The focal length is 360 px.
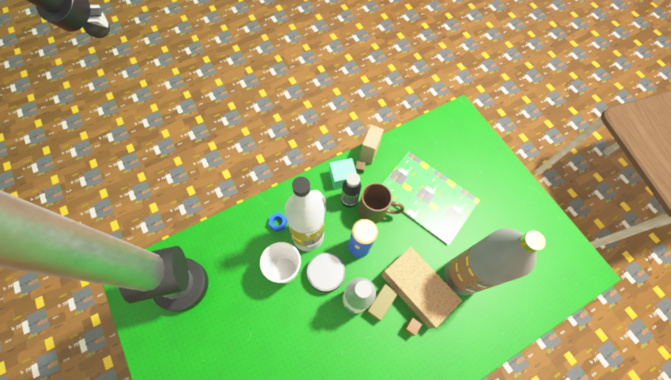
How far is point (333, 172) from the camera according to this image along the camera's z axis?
873 mm

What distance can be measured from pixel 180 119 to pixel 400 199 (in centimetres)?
128.2

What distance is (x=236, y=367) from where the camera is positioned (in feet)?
2.440

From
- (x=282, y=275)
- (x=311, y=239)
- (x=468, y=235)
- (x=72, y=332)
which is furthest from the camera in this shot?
(x=72, y=332)

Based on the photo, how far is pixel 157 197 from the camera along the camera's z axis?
1.557 metres

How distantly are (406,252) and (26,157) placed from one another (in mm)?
1778

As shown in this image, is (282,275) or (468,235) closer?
(282,275)

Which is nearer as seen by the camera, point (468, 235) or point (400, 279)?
point (400, 279)

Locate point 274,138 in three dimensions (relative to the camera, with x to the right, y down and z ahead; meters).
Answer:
(-0.291, -0.242, 1.692)

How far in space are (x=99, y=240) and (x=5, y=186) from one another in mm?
1589

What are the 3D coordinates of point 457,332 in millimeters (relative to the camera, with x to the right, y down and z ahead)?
(269, 314, 784)

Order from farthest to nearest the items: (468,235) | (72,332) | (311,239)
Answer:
1. (72,332)
2. (468,235)
3. (311,239)

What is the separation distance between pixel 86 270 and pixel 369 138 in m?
0.629

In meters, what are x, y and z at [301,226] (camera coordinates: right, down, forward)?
(-0.065, 0.068, 0.672)

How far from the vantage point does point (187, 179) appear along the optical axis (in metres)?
1.596

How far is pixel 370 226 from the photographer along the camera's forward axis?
735 millimetres

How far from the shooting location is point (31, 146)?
1.635 meters

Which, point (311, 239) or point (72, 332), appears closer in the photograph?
point (311, 239)

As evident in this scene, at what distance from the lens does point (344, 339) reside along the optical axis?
2.533 ft

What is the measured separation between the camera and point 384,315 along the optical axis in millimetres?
763

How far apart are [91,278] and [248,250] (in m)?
0.398

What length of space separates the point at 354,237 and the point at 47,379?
4.349 ft

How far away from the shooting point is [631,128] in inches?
48.15
